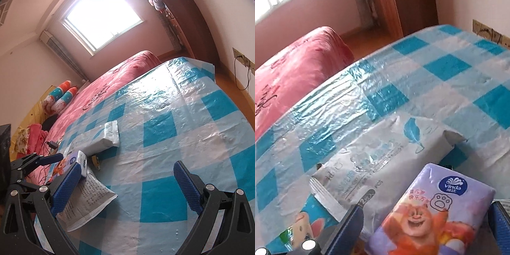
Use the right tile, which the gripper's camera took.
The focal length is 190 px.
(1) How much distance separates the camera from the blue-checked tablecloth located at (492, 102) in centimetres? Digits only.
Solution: 20.3
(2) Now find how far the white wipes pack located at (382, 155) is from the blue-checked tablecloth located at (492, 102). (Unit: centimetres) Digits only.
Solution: 15.0
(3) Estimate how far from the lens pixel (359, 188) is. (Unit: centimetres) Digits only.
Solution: 14.4
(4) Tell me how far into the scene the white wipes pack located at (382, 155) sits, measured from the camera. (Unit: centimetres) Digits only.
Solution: 16.2
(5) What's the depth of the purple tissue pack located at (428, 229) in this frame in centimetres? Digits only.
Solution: 8.8
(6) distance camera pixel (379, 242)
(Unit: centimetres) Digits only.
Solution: 9.3
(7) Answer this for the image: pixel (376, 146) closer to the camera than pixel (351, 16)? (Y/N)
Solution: Y
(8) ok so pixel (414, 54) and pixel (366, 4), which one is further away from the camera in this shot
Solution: pixel (366, 4)
